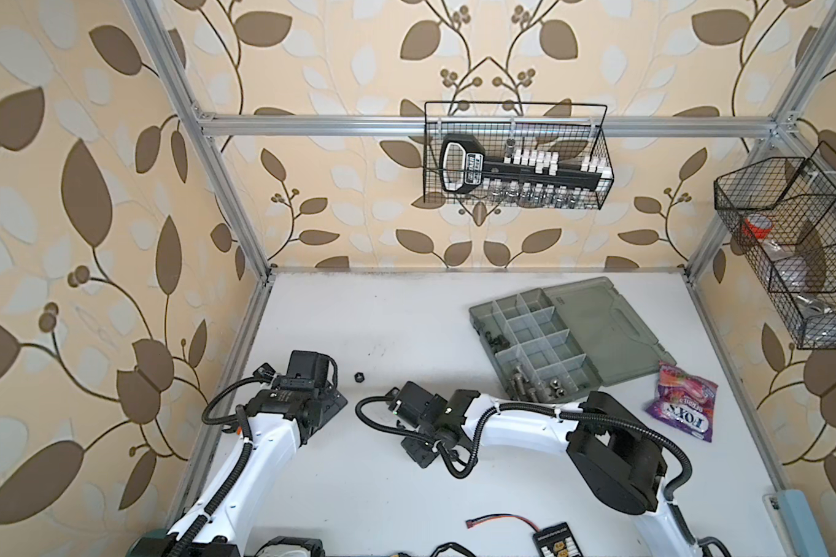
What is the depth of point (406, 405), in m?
0.719
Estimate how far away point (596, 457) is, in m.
0.509
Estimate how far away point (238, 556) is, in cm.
41.3
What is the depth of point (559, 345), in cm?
107.1
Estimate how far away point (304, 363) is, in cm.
66.8
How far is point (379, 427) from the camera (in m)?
0.705
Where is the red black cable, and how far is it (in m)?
(475, 520), 0.826 m
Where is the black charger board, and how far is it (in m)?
(561, 554), 0.771 m
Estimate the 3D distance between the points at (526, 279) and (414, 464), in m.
0.604
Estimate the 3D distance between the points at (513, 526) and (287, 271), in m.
0.864
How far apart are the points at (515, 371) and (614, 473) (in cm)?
50.7
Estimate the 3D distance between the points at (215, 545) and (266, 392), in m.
0.218
